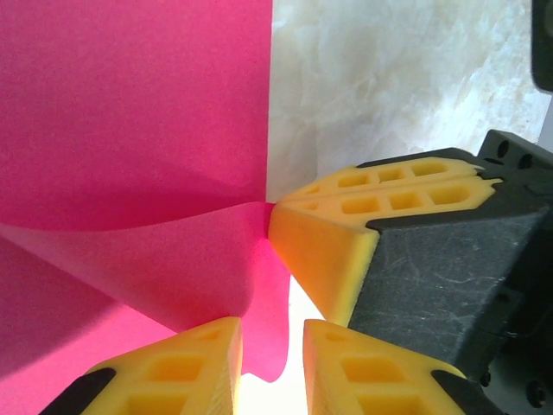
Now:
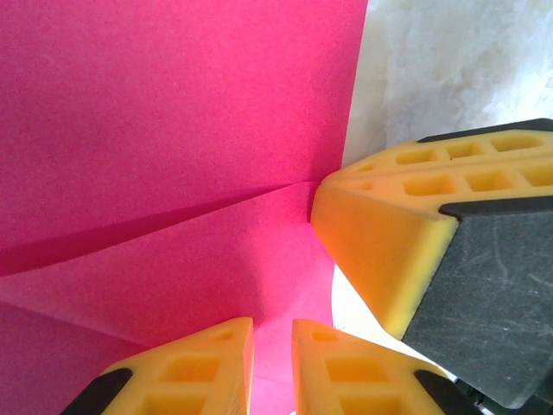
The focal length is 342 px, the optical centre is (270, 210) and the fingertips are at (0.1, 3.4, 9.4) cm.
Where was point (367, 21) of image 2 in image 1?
[276, 35]
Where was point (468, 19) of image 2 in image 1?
[375, 29]
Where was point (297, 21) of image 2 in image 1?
[209, 35]
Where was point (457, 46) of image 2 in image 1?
[367, 55]
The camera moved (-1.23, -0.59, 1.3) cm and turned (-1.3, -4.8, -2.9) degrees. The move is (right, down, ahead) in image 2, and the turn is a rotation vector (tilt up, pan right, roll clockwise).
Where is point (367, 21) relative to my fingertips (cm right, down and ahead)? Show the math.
Match in image 1: (276, 35)
Lens distortion: small
Corrected for the turn = (276, 35) rotated by (1.3, 4.8, 2.9) degrees = (314, 25)
Shift in x = 314 − 367 = -53 px
Pixels from centre = 314 − 270 = 44 px
Depth = (focal length × move right − pixels from centre × move ahead) ÷ shift = (342 × (-1.23) − 44 × 1.3) ÷ (-53) = (-420.66 − 57.2) ÷ (-53) = -477.86 ÷ (-53) = 9.0 cm
Right of the camera = (x − centre x) × depth ÷ focal length = (367 − 270) × 9.0 ÷ 342 = 2.6 cm
Down from the camera = (y − centre y) × depth ÷ focal length = (21 − 210) × 9.0 ÷ 342 = -5.0 cm
From the fingertips = (right, down, depth) − fingertips = (2.6, -5.0, 9.0) − (0.1, 3.4, 9.4) = (2.5, -8.4, -0.4) cm
Between the fingers? no
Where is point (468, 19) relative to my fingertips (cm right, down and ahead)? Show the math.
Match in image 1: (375, 29)
Lens distortion: small
Corrected for the turn = (375, 29) rotated by (1.3, 4.8, 2.9) degrees = (419, 20)
Shift in x = 419 − 468 = -49 px
Pixels from centre = 419 − 270 = 149 px
Depth = (focal length × move right − pixels from centre × move ahead) ÷ shift = (342 × (-1.23) − 149 × 1.3) ÷ (-49) = (-420.66 − 193.7) ÷ (-49) = -614.36 ÷ (-49) = 12.5 cm
Right of the camera ≈ 7.3 cm
Down from the camera ≈ -7.1 cm
From the fingertips = (right, down, depth) − fingertips = (7.3, -7.1, 12.5) − (0.1, 3.4, 9.4) = (7.2, -10.5, 3.1) cm
Between the fingers? no
